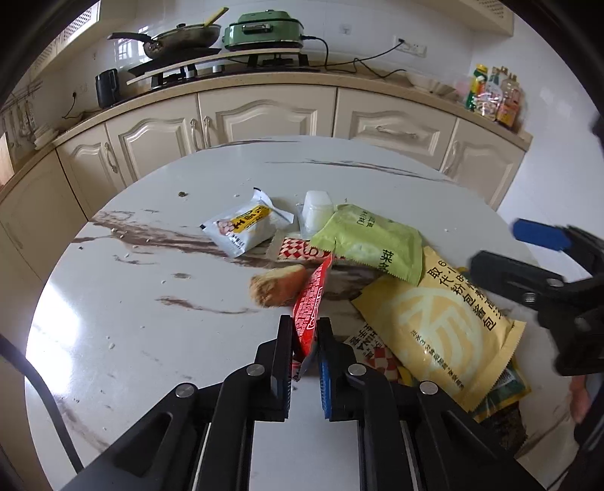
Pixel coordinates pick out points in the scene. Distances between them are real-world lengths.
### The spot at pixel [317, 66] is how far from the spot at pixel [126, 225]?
1000 mm

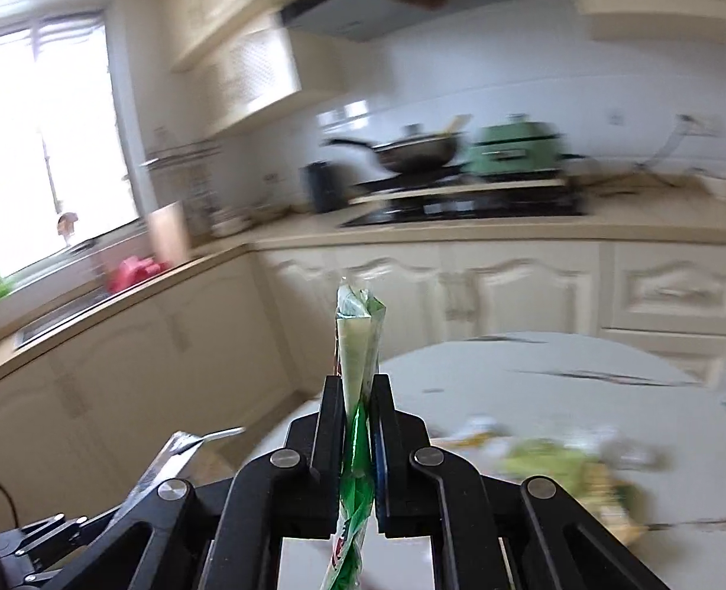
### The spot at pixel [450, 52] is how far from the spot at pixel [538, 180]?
757 mm

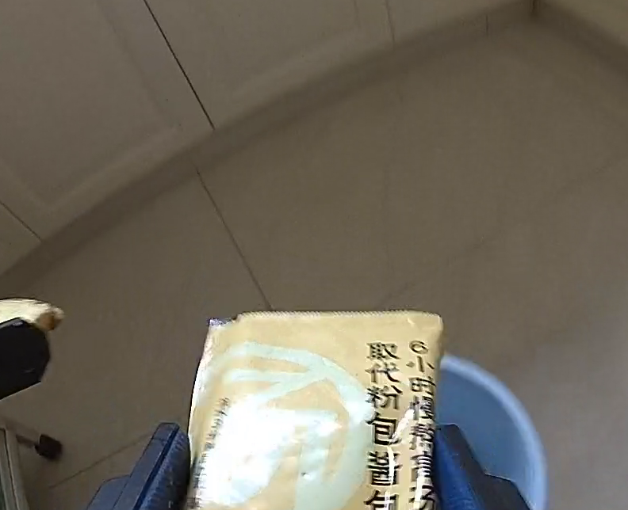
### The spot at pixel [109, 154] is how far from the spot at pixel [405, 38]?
707 mm

